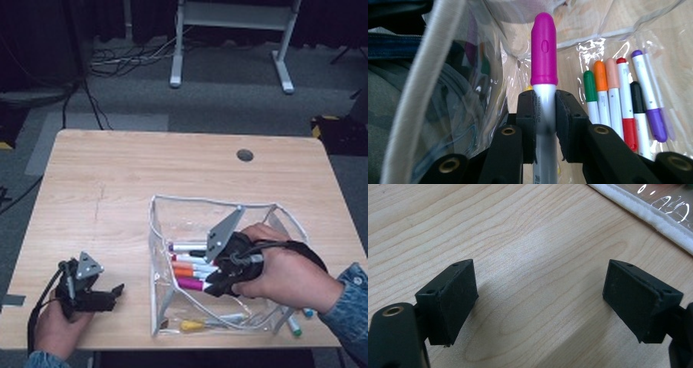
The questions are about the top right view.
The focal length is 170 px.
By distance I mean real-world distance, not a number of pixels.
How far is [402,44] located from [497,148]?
33.8cm

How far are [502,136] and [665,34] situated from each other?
0.311 meters

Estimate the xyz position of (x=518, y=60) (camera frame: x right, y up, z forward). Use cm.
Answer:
(-2.0, 5.1, 27.5)

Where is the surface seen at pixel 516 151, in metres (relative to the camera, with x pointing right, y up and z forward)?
(-0.005, -0.022, 0.060)

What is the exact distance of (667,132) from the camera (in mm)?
240

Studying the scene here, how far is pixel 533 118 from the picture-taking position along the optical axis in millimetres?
78

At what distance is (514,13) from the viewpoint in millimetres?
110

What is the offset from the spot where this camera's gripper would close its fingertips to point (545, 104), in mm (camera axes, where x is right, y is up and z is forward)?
(1, -2, -5)

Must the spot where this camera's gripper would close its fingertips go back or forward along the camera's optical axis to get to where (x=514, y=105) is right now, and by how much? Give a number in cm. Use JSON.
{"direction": "forward", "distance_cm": 15.5}

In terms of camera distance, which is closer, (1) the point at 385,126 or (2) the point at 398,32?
(1) the point at 385,126

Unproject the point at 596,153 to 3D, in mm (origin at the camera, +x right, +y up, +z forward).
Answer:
(25, -23, 62)

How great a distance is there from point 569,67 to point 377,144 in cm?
28.6

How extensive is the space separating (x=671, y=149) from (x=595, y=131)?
25.0 cm

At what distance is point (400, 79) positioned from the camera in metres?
0.274

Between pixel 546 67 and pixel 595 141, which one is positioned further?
pixel 546 67

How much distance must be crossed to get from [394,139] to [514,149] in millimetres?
51

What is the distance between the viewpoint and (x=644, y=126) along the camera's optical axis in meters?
0.231

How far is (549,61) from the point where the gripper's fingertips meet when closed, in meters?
0.028

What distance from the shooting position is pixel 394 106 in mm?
241

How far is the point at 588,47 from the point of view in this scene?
0.873 feet

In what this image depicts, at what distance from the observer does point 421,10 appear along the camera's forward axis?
0.314m

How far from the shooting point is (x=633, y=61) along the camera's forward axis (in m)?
0.251

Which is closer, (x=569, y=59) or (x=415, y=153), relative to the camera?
(x=415, y=153)

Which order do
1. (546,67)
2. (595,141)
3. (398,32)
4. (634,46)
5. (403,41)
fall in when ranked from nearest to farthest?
(595,141) → (546,67) → (634,46) → (403,41) → (398,32)

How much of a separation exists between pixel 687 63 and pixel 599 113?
155 millimetres

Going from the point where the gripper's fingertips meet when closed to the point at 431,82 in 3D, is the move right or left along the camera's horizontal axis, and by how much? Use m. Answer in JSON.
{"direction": "left", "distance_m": 0.052}

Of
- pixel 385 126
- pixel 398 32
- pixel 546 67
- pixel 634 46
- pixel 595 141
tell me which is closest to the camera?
pixel 595 141
